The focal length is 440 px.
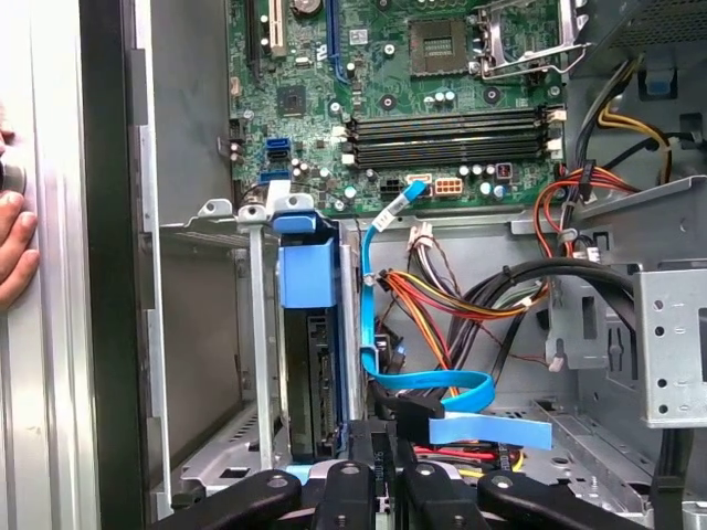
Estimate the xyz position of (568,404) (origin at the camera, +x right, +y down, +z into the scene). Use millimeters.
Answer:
(159, 100, 322)

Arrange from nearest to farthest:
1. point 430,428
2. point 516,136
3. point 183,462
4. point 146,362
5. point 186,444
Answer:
point 430,428 → point 146,362 → point 183,462 → point 186,444 → point 516,136

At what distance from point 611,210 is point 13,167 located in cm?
45.3

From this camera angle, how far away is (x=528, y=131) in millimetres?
314

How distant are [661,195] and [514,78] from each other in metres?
0.159

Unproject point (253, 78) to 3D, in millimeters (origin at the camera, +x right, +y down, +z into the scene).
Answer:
(-77, -147, 334)

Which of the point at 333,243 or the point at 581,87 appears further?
the point at 581,87

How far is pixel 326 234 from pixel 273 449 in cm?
9.8

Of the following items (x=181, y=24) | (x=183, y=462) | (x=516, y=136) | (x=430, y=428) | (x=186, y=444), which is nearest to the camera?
(x=430, y=428)

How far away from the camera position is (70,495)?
36.5cm

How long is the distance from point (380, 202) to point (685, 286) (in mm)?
200

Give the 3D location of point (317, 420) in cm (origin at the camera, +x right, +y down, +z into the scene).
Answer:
(-1.6, 6.5, 19.0)

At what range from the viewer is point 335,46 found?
0.321 m

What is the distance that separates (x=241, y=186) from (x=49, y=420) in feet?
0.850

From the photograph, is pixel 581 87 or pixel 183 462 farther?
pixel 581 87

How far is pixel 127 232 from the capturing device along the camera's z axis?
0.177 m

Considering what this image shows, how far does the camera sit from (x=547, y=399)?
32.9 cm

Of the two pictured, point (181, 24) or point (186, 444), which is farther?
point (181, 24)

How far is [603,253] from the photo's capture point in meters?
0.269

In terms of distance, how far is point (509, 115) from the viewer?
313 millimetres

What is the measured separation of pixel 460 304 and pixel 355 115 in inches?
6.40

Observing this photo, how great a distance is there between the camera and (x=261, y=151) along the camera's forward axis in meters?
0.334

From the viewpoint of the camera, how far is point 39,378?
0.366 meters
